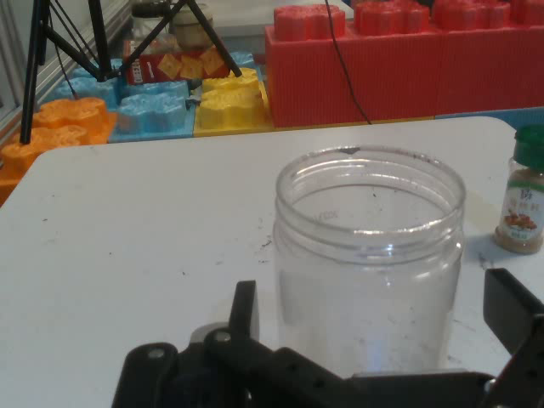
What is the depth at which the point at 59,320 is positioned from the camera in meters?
0.371

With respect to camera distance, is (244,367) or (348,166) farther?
(348,166)

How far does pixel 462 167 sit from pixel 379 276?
0.443 meters

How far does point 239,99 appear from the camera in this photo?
943mm

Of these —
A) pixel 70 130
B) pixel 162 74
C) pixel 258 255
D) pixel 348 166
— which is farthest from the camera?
pixel 162 74

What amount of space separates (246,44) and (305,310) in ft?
3.925

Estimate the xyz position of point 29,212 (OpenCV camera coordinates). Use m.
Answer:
(-0.239, 0.010, 0.503)

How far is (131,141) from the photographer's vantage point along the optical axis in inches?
35.17

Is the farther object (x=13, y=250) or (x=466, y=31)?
(x=466, y=31)

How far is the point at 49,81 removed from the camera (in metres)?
1.069

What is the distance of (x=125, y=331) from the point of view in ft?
1.178

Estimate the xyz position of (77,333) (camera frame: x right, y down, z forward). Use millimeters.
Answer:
(-136, 90, 358)

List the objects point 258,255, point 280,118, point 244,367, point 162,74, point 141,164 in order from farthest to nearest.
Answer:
point 162,74 → point 280,118 → point 141,164 → point 258,255 → point 244,367

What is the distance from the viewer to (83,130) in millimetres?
830

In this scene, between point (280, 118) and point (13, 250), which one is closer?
point (13, 250)

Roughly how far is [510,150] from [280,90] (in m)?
0.414

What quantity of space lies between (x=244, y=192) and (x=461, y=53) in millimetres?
560

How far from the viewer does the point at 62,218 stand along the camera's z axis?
49.2 centimetres

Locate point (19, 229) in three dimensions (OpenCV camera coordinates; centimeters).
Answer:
(-23.6, 2.4, 47.8)

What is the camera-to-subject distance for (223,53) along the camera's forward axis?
1033mm

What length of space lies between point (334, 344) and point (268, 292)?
0.226m

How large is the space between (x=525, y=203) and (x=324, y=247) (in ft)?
1.005

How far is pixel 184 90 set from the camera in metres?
1.038
